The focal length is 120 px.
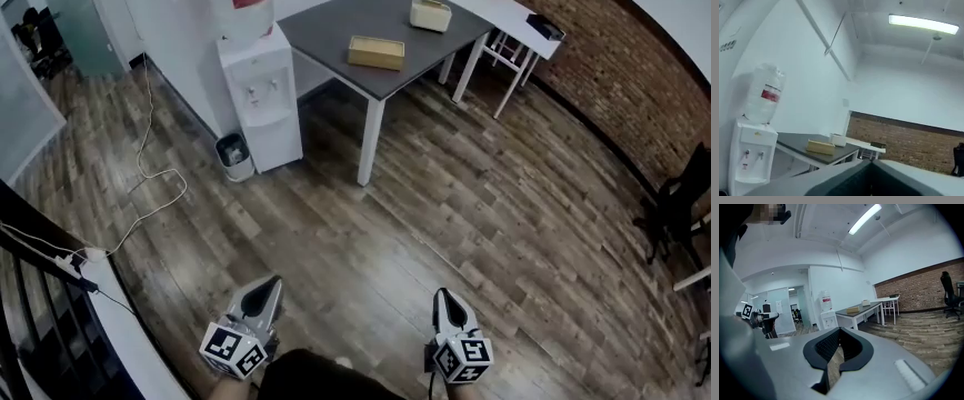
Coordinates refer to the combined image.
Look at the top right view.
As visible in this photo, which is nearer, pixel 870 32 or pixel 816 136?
pixel 816 136

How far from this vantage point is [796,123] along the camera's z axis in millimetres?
1586

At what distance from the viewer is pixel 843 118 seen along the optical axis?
9.425 ft

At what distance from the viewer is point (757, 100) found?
82.4 centimetres

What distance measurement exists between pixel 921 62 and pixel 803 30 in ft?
8.78

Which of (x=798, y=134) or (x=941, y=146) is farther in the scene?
(x=941, y=146)

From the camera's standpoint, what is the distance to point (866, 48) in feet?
10.08

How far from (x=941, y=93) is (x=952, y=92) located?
0.32 metres

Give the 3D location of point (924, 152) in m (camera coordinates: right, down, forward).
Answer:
(1.839, 1.263, 2.164)

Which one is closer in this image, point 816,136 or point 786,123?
point 786,123

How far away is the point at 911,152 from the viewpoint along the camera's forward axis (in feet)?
7.47

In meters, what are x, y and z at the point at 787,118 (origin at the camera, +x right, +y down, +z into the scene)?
(-0.652, 0.232, 1.434)

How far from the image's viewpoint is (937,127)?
211.8 centimetres

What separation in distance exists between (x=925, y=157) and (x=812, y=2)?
3.48m

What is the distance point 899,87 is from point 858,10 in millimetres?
1901

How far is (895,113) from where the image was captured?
100.29 inches

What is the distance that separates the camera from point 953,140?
6.485 feet
